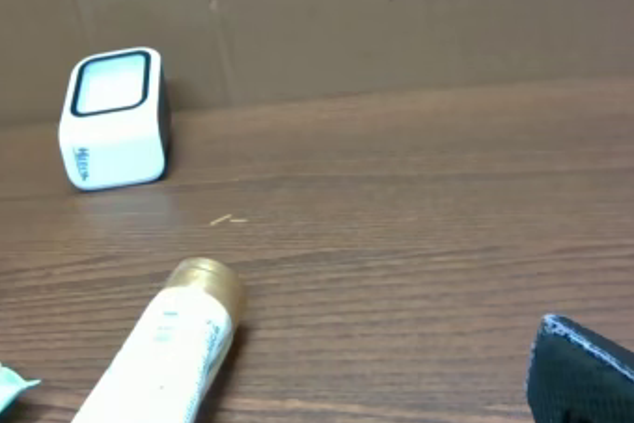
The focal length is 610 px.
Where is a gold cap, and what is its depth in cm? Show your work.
Position in the image: (204, 274)
Edges: (177, 265), (243, 301)
Span in pixels = √((243 - 177)² + (301 - 265)²) = 75 px
True span ≈ 4.3 cm
Distance = focal length × true span / span in pixels = 610 × 4.3 / 75 = 35.0 cm
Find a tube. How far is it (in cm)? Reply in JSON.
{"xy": [133, 420], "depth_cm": 27.0}
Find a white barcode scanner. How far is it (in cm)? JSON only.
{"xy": [116, 138], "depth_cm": 51.8}
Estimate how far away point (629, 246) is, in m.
0.36
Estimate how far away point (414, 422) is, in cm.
28.1
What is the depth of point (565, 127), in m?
0.49
